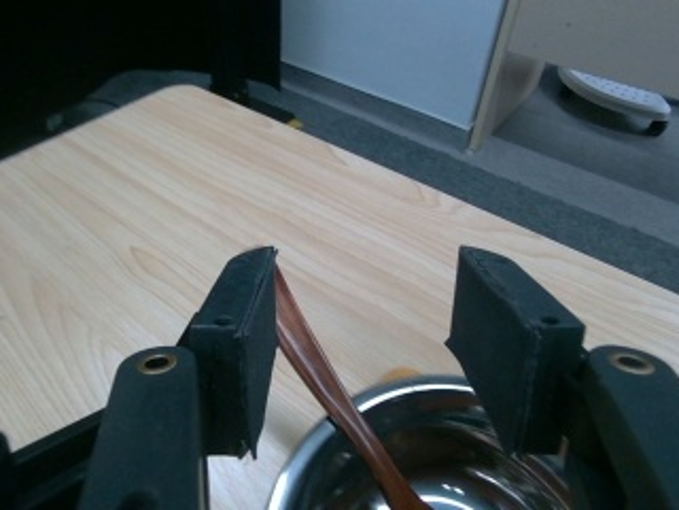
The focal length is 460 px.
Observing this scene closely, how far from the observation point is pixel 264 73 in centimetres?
146.8

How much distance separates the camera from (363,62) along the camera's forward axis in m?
1.534

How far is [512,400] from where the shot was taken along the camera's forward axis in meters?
0.077

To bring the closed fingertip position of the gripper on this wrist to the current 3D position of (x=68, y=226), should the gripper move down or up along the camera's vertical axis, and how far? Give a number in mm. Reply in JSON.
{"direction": "up", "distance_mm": 26}

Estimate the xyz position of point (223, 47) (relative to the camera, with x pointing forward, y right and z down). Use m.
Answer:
(1.327, -0.337, -0.603)

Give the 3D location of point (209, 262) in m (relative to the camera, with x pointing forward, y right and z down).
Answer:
(0.292, -0.083, 0.005)

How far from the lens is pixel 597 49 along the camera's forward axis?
1.147 metres

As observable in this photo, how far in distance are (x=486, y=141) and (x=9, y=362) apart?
4.964 ft

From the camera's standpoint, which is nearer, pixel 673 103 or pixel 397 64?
pixel 397 64

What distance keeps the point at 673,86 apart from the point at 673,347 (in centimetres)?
112.6

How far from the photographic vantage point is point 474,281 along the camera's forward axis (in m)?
0.090

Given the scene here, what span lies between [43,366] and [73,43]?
1286 mm

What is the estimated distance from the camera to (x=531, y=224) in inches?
49.06

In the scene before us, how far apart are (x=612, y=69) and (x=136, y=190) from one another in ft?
4.041

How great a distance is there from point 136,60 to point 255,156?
1.232 m

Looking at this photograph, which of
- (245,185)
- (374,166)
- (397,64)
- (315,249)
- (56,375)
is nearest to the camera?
(56,375)

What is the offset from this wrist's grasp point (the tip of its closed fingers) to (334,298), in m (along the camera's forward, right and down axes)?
(0.164, -0.009, 0.020)

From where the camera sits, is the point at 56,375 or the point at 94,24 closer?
the point at 56,375

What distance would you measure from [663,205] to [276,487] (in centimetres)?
152.5

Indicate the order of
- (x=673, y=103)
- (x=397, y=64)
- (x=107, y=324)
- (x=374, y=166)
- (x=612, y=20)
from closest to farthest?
(x=107, y=324), (x=374, y=166), (x=612, y=20), (x=397, y=64), (x=673, y=103)

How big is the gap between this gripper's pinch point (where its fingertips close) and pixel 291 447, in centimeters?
13.4

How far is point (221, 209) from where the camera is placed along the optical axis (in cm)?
32.9

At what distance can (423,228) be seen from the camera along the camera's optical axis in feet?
1.067

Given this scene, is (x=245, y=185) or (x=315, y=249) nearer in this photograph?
(x=315, y=249)

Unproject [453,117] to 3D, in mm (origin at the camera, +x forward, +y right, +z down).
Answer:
(1467, 359, -434)

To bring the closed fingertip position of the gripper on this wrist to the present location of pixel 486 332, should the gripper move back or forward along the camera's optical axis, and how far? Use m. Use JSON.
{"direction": "back", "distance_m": 0.027}

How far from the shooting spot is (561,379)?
0.238 feet
